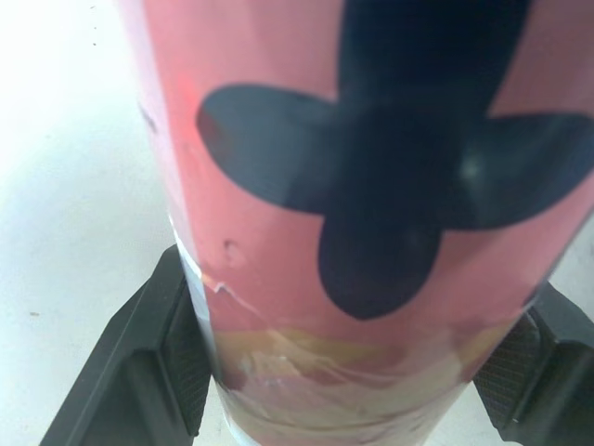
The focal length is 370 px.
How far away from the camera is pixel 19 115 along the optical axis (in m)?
0.138

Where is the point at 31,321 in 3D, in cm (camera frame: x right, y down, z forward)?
(-9.2, 3.4, 12.3)

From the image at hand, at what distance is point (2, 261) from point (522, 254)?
15.8 cm

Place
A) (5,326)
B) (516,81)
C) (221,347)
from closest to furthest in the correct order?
(516,81) < (221,347) < (5,326)

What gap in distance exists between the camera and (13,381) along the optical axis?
4.70 inches

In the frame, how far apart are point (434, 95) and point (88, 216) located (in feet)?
0.413

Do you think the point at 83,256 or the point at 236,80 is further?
the point at 83,256

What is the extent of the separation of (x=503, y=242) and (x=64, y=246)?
0.135m

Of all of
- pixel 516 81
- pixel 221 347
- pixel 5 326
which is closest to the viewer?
pixel 516 81

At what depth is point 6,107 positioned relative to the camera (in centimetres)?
13.9

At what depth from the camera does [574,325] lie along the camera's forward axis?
0.060 meters

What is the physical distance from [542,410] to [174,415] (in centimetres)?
6.3

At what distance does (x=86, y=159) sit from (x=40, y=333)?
0.062m

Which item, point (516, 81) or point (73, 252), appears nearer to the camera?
point (516, 81)

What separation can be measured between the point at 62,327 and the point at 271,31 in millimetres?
125

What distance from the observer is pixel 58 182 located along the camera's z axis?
0.132 metres

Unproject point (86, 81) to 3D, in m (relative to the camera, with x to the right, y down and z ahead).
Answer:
(-0.081, -0.053, 0.137)

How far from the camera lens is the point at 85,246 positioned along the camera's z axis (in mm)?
126

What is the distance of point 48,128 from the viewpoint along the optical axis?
13.6 centimetres

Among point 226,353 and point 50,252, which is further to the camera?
point 50,252

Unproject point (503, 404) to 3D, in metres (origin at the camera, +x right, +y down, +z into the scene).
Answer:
(0.038, 0.034, 0.067)

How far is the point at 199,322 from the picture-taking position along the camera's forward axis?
0.215 ft

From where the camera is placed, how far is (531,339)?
6.1 centimetres
